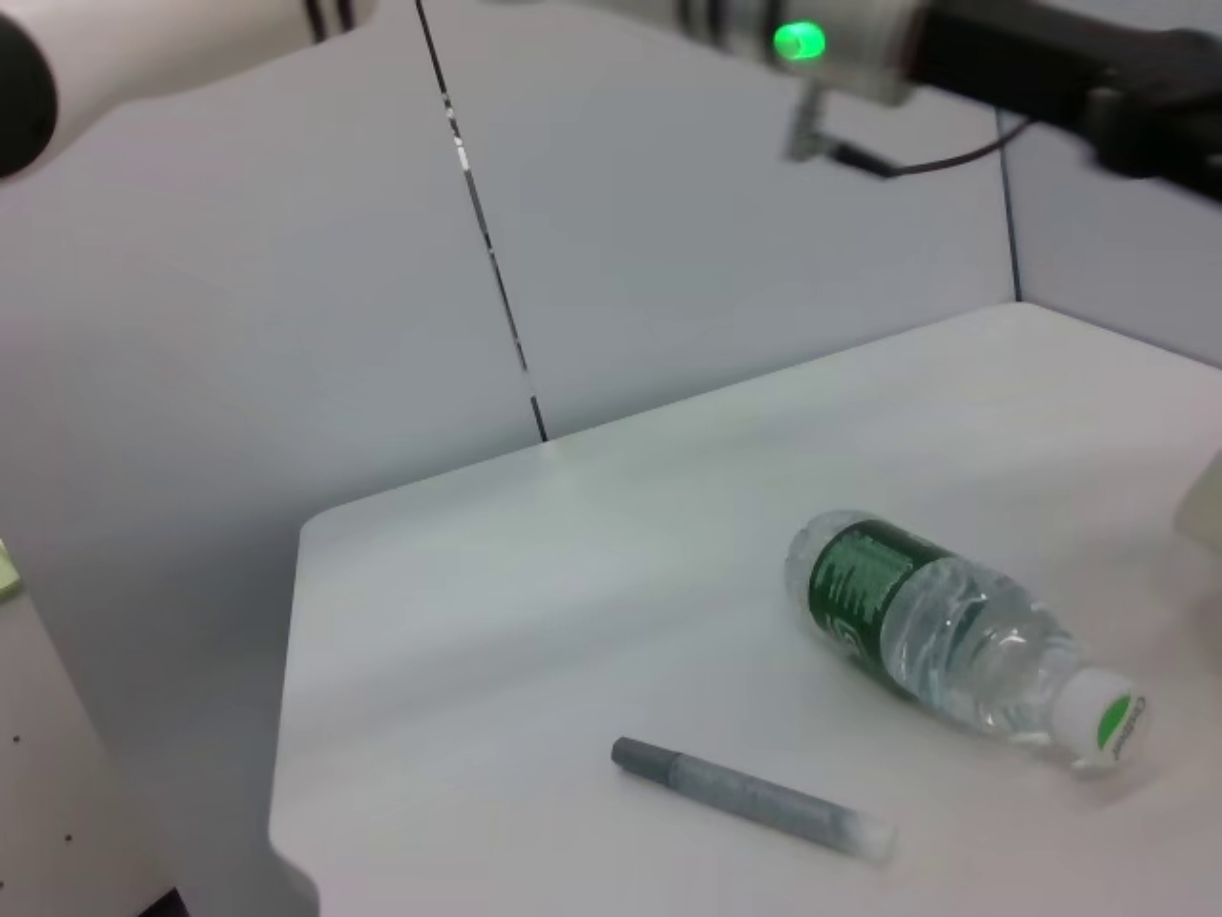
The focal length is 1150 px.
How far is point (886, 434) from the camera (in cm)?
76.4
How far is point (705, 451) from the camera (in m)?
0.81
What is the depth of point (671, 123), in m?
0.84
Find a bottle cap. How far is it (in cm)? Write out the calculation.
Location: (1100, 717)
Opposite edges: (1078, 753), (1124, 678)
Apparent size = sqrt((1124 - 1078)^2 + (753 - 678)^2) = 88 px
True size ≈ 3.1 cm
Depth = focal length * true size / apparent size = 1150 * 3.1 / 88 = 40.5 cm
